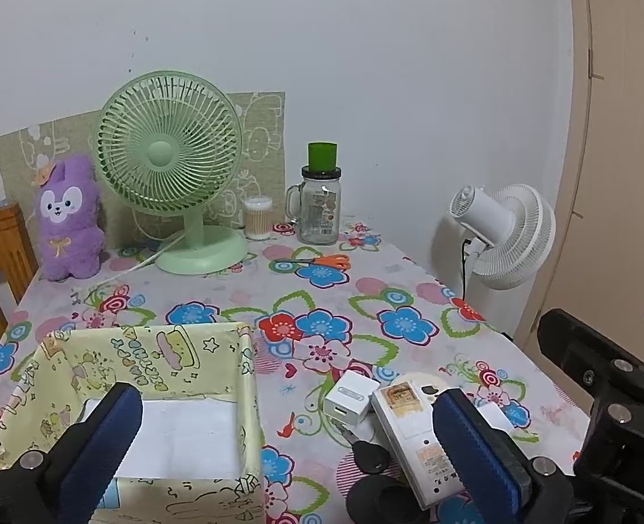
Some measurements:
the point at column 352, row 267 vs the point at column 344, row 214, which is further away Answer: The point at column 344, row 214.
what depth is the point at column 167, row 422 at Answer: 28.0 centimeters.
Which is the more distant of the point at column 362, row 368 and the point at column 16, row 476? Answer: The point at column 362, row 368.
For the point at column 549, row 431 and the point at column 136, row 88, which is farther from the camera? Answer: The point at column 136, row 88.
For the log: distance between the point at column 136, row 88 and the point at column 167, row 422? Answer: 40.9 centimeters.
